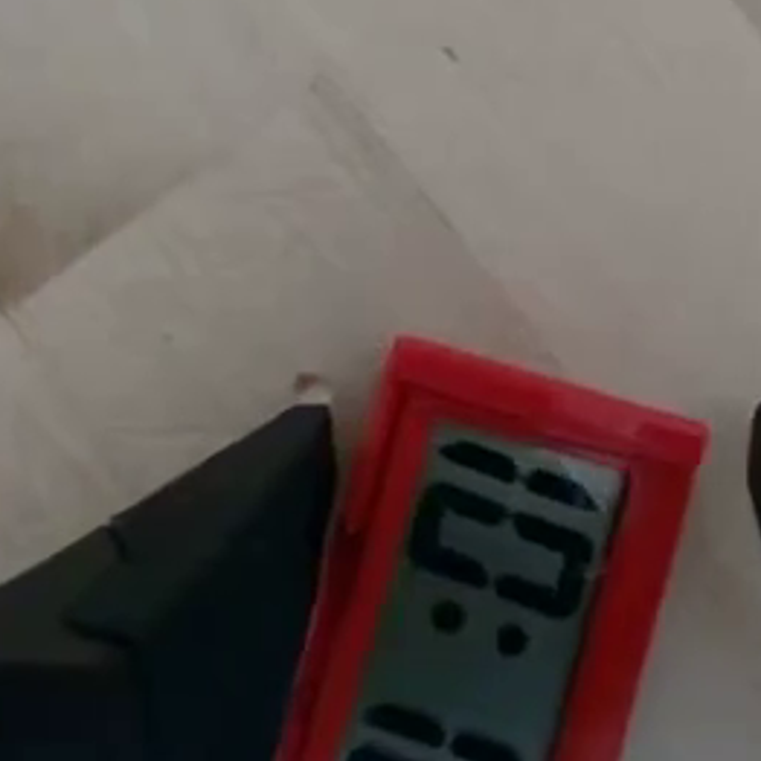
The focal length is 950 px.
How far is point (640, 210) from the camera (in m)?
0.113
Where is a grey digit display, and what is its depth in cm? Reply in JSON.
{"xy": [498, 596], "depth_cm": 9.6}
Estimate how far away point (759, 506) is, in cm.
10.4
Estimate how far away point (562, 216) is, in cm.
11.2
